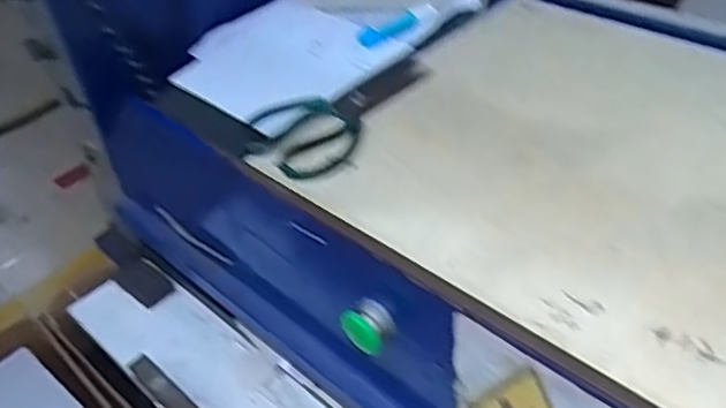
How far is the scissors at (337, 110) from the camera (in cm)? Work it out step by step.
Opposite edges: (248, 143), (422, 77)
Real span across the line of sight ≈ 18.3 cm
Span in pixels = √((422 − 248)² + (143 − 77)²) = 186 px
Focal length ≈ 720 px
Distance = focal length × real span ÷ span in pixels = 720 × 18.3 ÷ 186 = 70.8 cm
